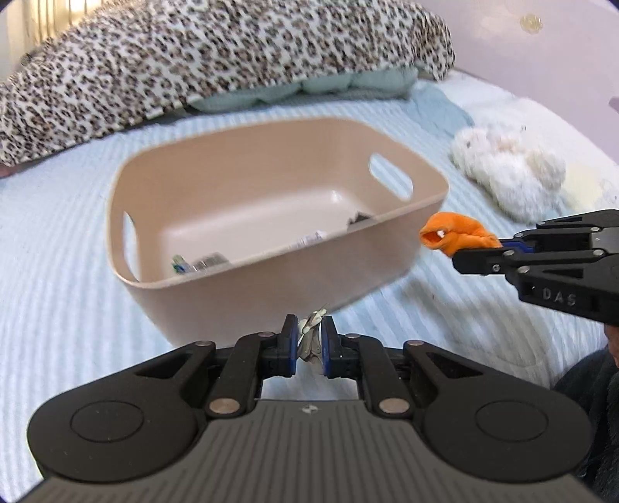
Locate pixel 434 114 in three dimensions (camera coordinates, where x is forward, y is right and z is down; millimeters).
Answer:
(683, 344, -380)

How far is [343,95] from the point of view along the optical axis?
0.75 meters

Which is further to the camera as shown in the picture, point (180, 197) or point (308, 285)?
point (180, 197)

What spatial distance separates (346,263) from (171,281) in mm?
123

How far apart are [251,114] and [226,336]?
1.848 ft

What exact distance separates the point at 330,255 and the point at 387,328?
0.383 feet

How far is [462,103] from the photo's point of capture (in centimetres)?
69.1

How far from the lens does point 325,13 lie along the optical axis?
0.53 m

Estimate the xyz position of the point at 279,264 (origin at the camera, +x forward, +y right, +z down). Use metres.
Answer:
(0.173, -0.018, 0.008)

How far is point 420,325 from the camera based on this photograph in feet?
0.87

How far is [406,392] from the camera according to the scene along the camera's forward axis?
0.06 metres

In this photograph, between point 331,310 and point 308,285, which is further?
point 331,310

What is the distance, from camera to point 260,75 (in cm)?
58.2

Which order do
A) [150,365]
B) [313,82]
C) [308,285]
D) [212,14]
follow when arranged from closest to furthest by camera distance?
1. [150,365]
2. [308,285]
3. [212,14]
4. [313,82]

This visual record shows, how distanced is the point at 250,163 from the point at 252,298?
0.20 meters

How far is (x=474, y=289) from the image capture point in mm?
300

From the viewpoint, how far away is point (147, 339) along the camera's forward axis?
23.2 cm

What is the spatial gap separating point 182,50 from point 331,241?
0.60 meters

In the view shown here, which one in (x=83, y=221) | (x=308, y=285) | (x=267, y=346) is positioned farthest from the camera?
(x=83, y=221)

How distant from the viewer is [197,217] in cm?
33.9

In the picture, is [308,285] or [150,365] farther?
[308,285]

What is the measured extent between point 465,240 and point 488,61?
1136 millimetres

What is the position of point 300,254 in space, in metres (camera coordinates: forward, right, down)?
(0.175, -0.006, 0.002)
